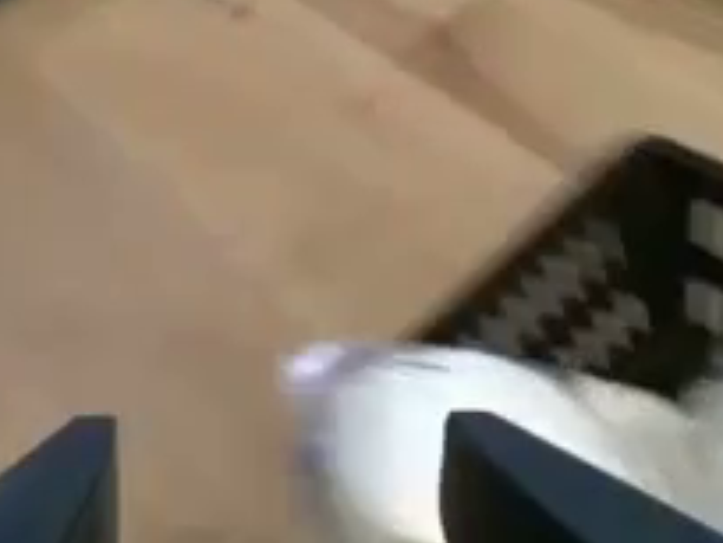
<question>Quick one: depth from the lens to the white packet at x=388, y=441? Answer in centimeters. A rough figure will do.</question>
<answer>21 cm</answer>
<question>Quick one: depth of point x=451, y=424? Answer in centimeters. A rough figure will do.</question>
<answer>11 cm</answer>
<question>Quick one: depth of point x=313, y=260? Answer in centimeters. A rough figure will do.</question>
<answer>35 cm</answer>
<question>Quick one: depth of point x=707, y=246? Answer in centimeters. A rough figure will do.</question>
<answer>27 cm</answer>
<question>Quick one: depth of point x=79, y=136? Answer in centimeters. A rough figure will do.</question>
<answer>42 cm</answer>
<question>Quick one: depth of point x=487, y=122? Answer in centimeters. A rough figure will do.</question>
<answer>37 cm</answer>
